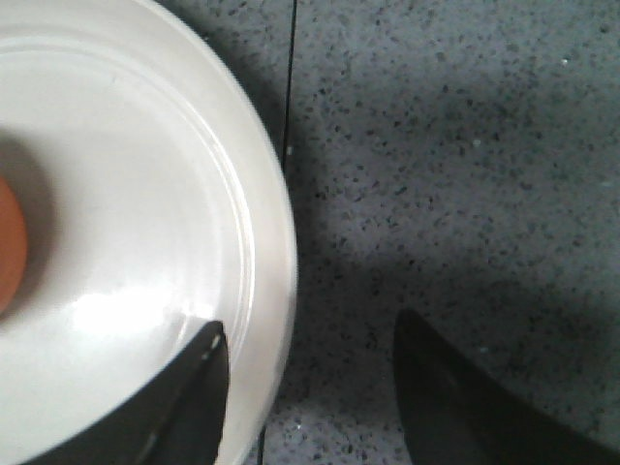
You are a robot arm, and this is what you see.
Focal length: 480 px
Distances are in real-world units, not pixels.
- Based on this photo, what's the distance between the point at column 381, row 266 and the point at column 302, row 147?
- The direct distance between the point at column 381, row 266 and the point at column 302, row 147 works out to 5.1 cm.
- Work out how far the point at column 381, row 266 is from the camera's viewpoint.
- From the lens, the point at column 381, row 266 is about 16.7 cm away.
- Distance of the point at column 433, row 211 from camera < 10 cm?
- no
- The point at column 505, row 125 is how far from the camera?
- The camera sees the point at column 505, row 125 at a depth of 16.6 cm.
